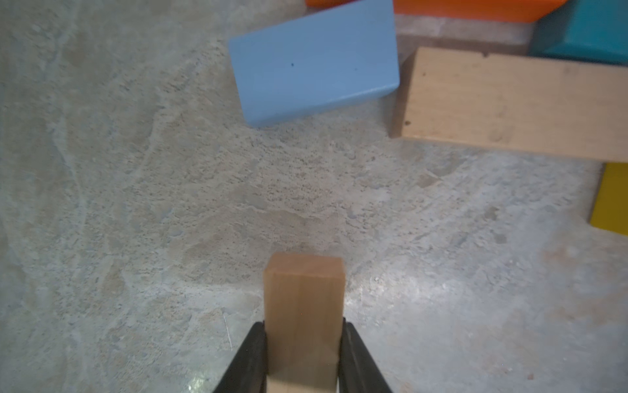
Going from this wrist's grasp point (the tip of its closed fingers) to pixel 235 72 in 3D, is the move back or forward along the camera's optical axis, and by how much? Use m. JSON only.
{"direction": "back", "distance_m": 0.017}

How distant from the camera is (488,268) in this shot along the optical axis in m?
0.102

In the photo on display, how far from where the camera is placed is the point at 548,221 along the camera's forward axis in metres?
0.096

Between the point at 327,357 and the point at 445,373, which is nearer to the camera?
the point at 327,357

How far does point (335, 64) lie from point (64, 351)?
20.3 centimetres

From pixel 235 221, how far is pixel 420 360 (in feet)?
0.383

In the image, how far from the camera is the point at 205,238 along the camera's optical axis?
0.349 feet

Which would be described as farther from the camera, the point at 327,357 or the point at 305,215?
the point at 305,215

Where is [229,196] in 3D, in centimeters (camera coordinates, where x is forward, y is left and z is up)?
(10.1, 3.5, 0.4)

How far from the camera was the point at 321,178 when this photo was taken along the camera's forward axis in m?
0.098

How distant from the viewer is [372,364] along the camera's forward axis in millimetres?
66

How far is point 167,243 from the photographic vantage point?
10.8 cm

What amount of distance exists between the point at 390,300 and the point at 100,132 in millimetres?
153

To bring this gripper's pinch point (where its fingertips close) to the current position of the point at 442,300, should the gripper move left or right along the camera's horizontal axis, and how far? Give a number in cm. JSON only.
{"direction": "right", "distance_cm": 6.7}

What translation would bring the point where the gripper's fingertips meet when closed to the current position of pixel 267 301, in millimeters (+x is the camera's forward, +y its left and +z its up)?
(-17, 14, 19)

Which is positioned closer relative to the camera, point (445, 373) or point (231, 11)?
point (231, 11)

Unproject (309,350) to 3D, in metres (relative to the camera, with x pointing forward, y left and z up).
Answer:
(0.080, -0.002, -0.049)

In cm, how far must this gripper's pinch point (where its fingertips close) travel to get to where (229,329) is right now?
4.8

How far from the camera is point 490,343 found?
0.111m

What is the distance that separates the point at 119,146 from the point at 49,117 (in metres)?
0.032

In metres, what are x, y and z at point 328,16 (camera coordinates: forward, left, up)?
(0.076, -0.008, 0.061)

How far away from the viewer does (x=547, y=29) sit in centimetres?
7.9

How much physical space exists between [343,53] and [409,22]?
3.2cm

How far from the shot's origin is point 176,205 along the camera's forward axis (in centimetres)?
10.4

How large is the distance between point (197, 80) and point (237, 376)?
4.00 inches
